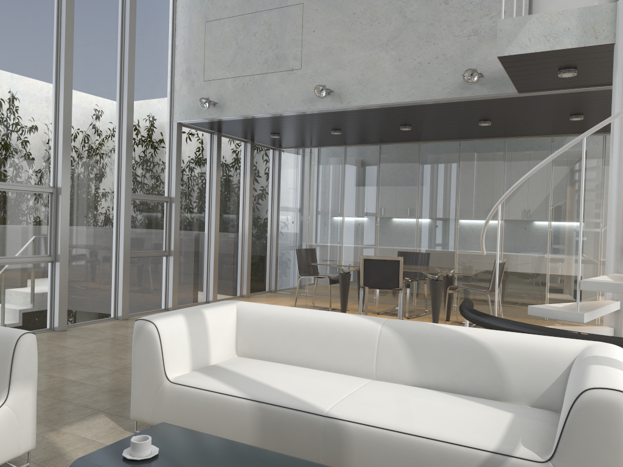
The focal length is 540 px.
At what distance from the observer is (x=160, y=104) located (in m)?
7.50

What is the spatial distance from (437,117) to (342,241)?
3.29 meters

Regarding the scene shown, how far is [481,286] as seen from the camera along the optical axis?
721 cm

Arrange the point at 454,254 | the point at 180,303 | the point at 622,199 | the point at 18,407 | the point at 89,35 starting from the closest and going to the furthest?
the point at 18,407 → the point at 622,199 → the point at 89,35 → the point at 180,303 → the point at 454,254

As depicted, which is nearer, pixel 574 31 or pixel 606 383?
pixel 606 383

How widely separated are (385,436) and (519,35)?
11.1 ft

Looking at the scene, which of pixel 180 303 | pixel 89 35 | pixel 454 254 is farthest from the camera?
pixel 454 254

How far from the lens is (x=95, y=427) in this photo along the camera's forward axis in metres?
3.32

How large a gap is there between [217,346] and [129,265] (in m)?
4.02

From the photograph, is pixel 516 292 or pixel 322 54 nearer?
pixel 322 54

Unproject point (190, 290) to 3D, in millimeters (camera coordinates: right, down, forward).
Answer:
(-1833, 873, 8190)

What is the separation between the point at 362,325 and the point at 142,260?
476 cm

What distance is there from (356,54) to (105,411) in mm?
4685

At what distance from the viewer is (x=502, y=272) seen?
23.1 ft

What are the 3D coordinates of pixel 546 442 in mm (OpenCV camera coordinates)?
(1009, 899, 2321)

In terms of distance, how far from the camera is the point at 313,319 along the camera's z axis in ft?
11.4

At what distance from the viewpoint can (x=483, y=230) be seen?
4148 millimetres

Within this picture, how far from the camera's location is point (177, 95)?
7.63 meters

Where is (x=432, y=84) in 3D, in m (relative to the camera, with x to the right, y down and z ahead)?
(1.33, -1.63, 5.91)

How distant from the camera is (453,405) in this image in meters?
2.73

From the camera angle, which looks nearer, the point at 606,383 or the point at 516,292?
the point at 606,383

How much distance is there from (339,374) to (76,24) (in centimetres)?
532

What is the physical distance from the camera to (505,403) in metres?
2.81
